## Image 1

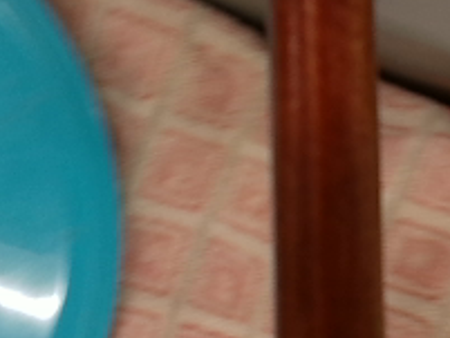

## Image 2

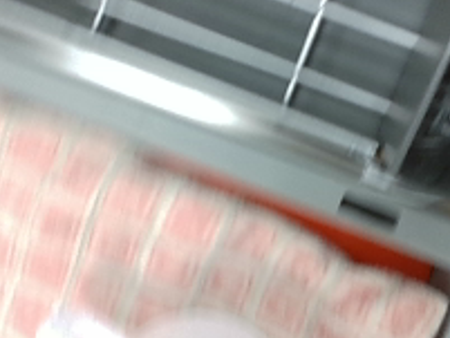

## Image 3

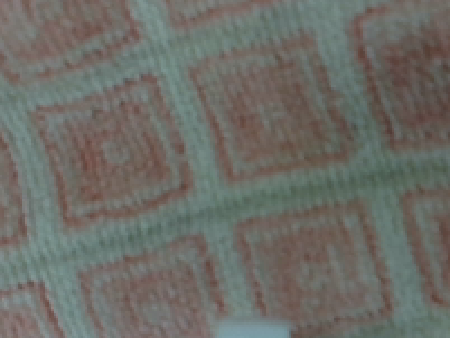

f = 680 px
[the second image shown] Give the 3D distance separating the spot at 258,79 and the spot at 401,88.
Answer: 6.5cm
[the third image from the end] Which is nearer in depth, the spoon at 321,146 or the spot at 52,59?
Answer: the spoon at 321,146
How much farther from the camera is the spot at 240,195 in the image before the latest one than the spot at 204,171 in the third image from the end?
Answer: 7.8cm
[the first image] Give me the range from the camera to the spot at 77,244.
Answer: 16.5cm
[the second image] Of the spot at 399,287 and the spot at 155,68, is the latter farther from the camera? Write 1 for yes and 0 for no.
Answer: 1
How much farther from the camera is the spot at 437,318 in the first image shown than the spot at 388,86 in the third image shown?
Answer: 8.4cm
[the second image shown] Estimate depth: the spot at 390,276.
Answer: 24.1cm
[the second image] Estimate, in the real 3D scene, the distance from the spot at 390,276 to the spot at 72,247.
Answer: 11.6cm
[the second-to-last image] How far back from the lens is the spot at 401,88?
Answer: 26.3cm
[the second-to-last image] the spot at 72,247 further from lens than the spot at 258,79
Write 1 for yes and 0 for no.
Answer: 0
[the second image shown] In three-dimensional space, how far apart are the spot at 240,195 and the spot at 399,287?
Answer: 6.5cm
